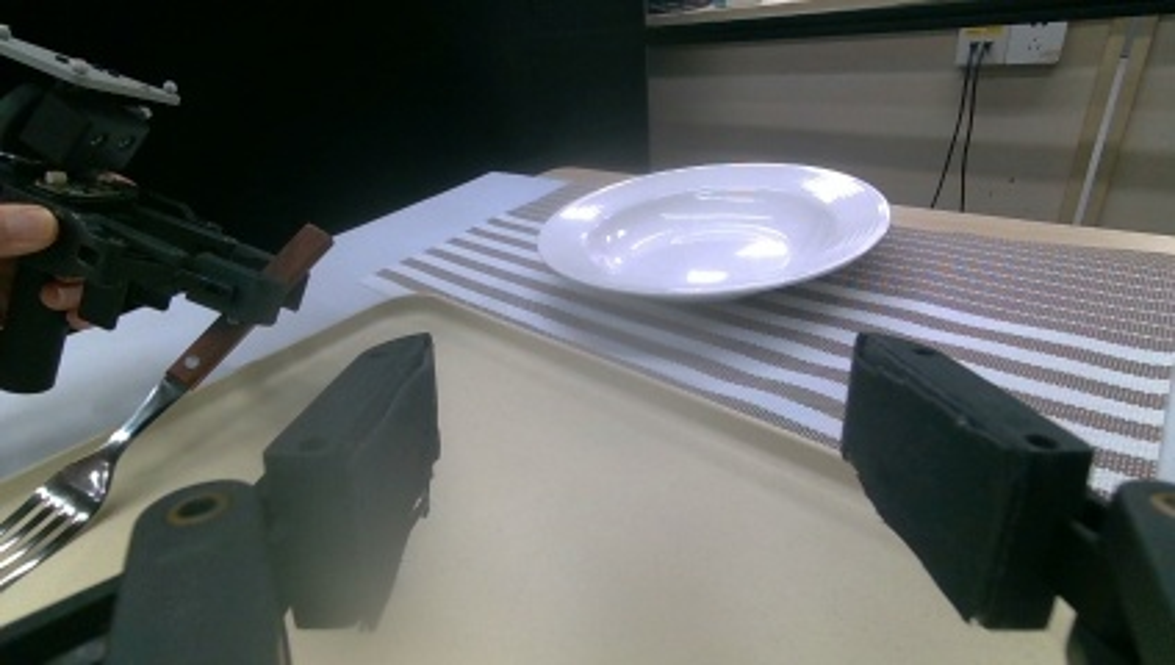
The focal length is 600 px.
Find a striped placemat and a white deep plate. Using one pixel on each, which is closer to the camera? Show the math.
Striped placemat: at (1051, 314), depth ≈ 29.2 cm
White deep plate: at (727, 228), depth ≈ 42.0 cm
Depths: 29.2 < 42.0
Closer to the camera: striped placemat
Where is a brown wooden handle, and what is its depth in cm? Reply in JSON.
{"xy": [308, 245], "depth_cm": 30.2}
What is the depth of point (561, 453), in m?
0.253
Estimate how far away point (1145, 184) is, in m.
1.160
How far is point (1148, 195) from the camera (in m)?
1.164
